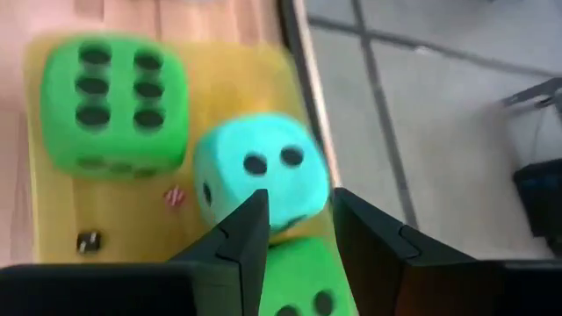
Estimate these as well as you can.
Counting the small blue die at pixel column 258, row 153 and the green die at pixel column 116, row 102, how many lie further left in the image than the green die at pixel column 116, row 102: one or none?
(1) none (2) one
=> 1
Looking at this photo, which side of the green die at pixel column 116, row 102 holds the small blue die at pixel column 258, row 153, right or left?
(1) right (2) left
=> 1
